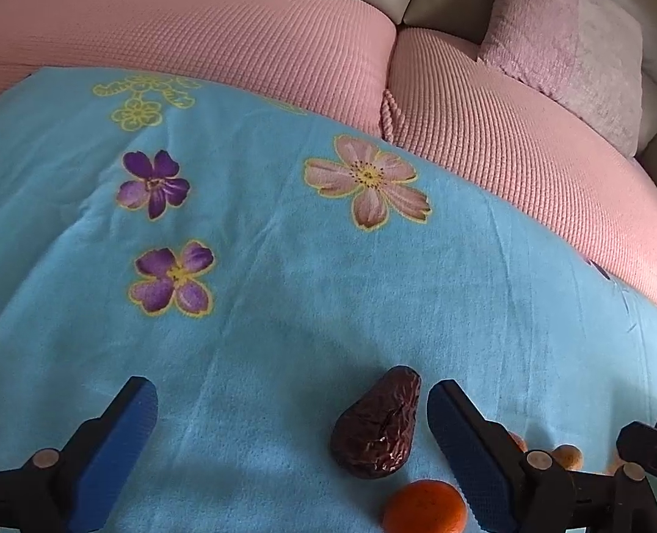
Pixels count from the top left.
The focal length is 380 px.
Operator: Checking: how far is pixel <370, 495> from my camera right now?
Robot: Approx. 142 mm
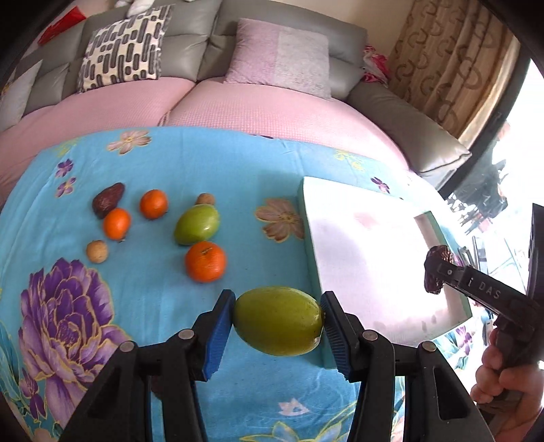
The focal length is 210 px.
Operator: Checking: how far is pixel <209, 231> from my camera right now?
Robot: Approx. 205 mm
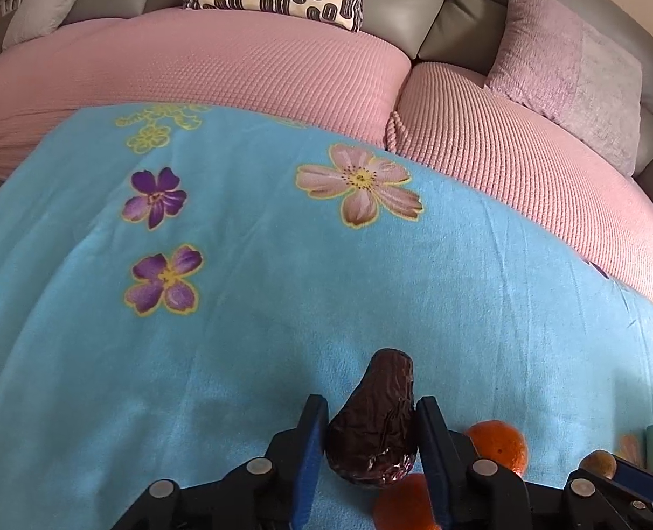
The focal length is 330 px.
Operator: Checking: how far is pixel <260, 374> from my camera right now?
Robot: Approx. 139 mm
